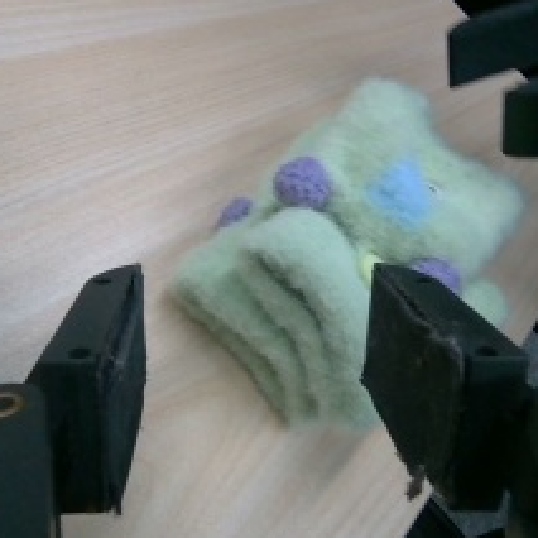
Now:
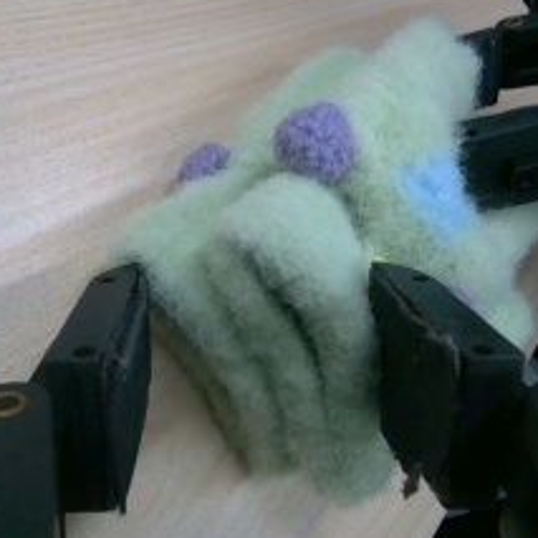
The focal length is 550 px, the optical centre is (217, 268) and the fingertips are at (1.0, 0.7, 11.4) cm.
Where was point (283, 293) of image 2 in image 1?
[288, 280]
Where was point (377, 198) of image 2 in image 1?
[353, 210]
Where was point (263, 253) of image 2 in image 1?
[268, 254]
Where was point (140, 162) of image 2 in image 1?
[191, 213]
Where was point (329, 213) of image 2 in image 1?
[322, 227]
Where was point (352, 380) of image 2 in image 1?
[349, 340]
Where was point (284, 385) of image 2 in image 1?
[302, 344]
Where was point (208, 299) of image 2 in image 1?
[242, 300]
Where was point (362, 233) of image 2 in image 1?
[353, 238]
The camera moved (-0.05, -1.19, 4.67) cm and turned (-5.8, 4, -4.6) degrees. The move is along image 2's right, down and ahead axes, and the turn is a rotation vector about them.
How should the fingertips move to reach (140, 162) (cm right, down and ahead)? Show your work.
Same point in image 1: (191, 213)
Lens distortion: small
Corrected for the turn = (191, 213) rotated by (5.8, -4, 4.6) degrees = (158, 152)
Shift in x = 158 - 140 = 18 px
Pixels from centre = 158 - 217 = -59 px
Depth = (focal length * move right - pixels from centre * move ahead) / shift = (550 * (-0.05) - (-59) * 4.67) / 18 = (-27.5 - (-275.53)) / 18 = 248.03 / 18 = 13.8 cm
Right of the camera = (x - centre x) * depth / focal length = (140 - 217) * 13.8 / 550 = -1.9 cm
Down from the camera = (y - centre y) * depth / focal length = (162 - 268) * 13.8 / 550 = -2.7 cm
Offset = (right, down, depth) - fingertips = (-1.9, -2.7, 13.8) - (1.0, 0.7, 11.4) = (-2.9, -3.4, 2.4) cm
If I closed now, would that point be between the fingertips? no
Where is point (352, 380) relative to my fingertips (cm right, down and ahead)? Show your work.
Same point in image 1: (349, 340)
Lens distortion: small
Corrected for the turn = (349, 340) rotated by (5.8, -4, 4.6) degrees = (304, 292)
Shift in y = 292 - 380 = -88 px
Pixels from centre = 292 - 268 = 24 px
Depth = (focal length * move down - pixels from centre * move ahead) / shift = (550 * (-1.19) - 24 * 4.67) / (-88) = (-654.5 - 112.08) / (-88) = -766.58 / (-88) = 8.7 cm
Right of the camera = (x - centre x) * depth / focal length = (352 - 217) * 8.7 / 550 = 2.1 cm
Down from the camera = (y - centre y) * depth / focal length = (380 - 268) * 8.7 / 550 = 1.8 cm
Offset = (right, down, depth) - fingertips = (2.1, 1.8, 8.7) - (1.0, 0.7, 11.4) = (1.1, 1.1, -2.7) cm
If I closed now, would that point be between the fingertips? maybe
